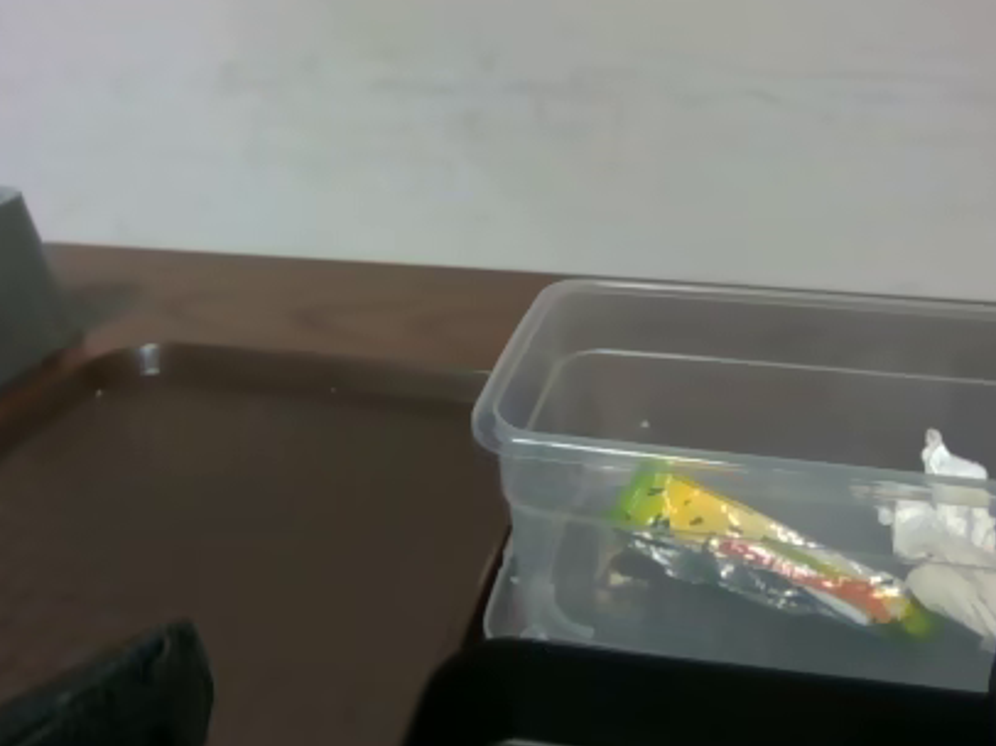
What is the remaining forward travel for the fingers to reach the wrapper located at (720, 546) (centimetres)?
=> 16.4
Does the wrapper located at (720, 546) appear on the left or right relative to the tool tip?
=> right
